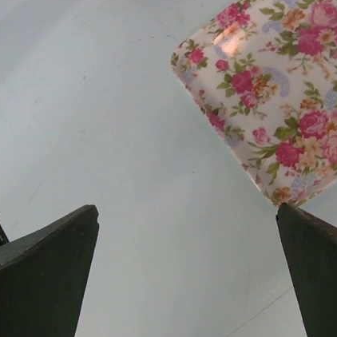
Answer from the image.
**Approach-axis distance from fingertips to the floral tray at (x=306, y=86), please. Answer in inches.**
About 7.7 inches.

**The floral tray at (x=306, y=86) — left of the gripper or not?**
No.

